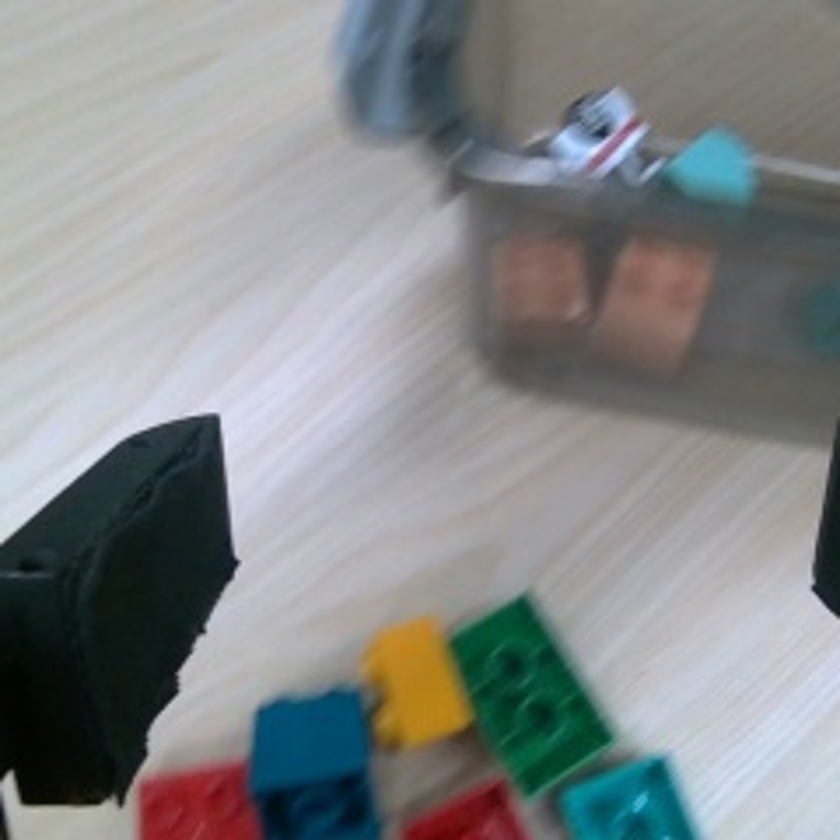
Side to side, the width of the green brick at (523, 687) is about 31 mm.
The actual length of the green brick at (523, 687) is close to 48 mm.
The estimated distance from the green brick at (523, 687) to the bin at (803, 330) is 124 mm.
